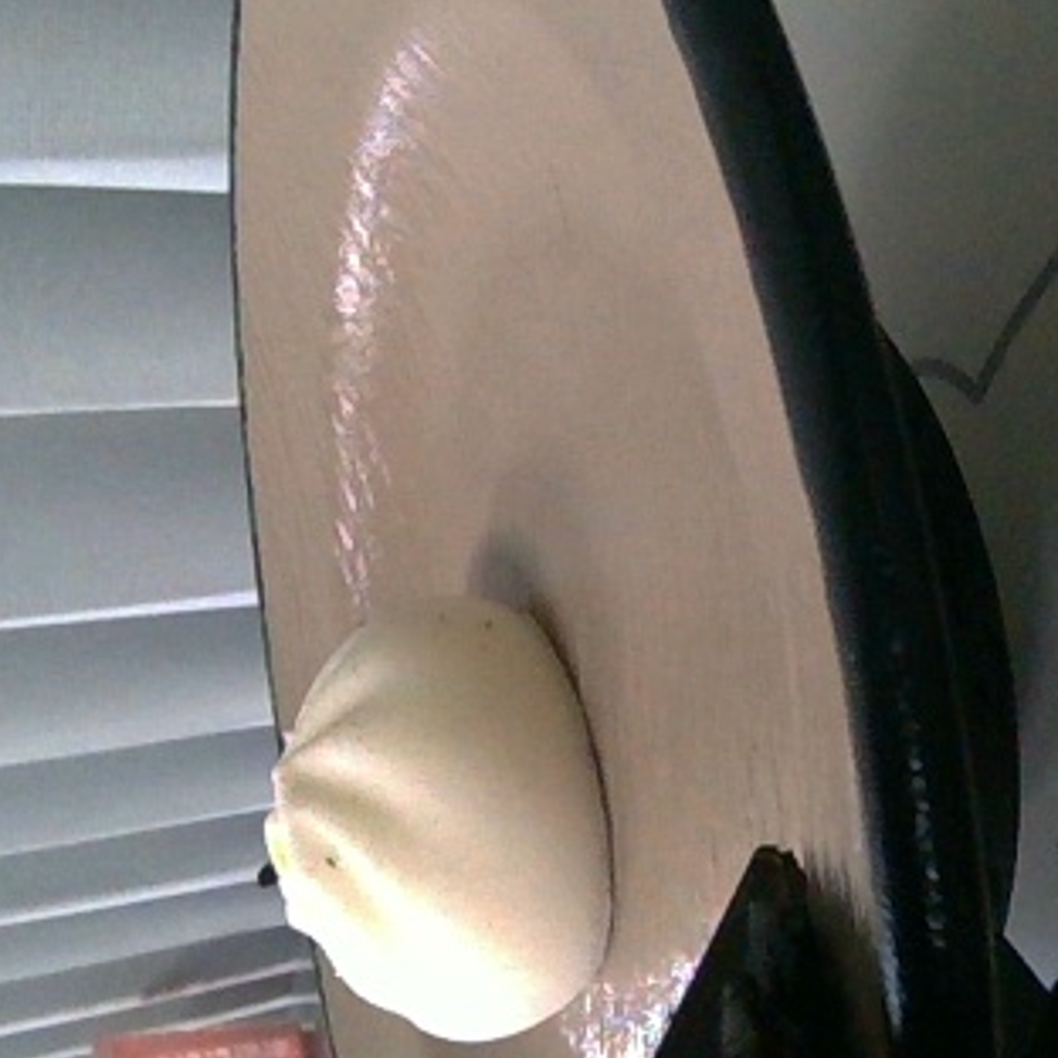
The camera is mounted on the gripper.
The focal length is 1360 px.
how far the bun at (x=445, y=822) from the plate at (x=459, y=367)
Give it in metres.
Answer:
0.065 m
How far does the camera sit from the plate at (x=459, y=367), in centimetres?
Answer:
18.6 cm
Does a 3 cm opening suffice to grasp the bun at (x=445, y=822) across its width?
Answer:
no
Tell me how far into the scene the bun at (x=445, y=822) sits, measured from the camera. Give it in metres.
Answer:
0.156 m
